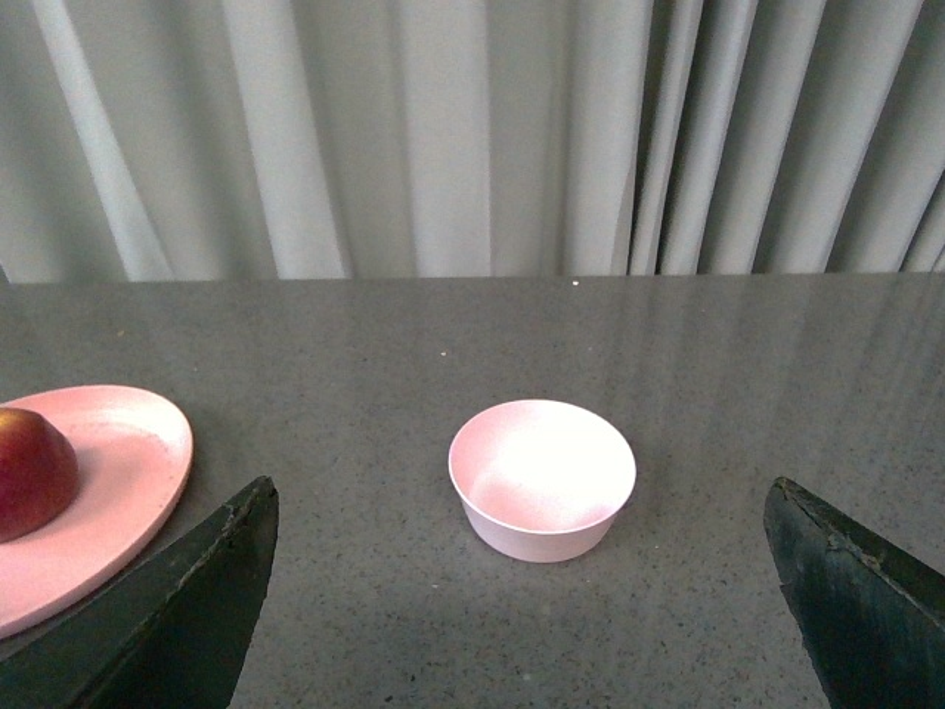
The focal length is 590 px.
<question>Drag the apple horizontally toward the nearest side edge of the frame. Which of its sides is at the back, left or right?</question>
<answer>right</answer>
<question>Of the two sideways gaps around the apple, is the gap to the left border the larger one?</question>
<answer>no</answer>
